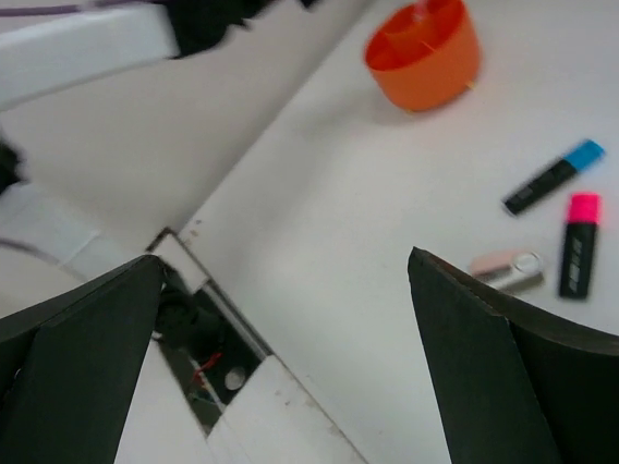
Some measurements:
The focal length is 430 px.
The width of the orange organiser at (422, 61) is 13.8cm.
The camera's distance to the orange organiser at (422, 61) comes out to 53.4cm.
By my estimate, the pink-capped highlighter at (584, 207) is 40.0cm from the camera.
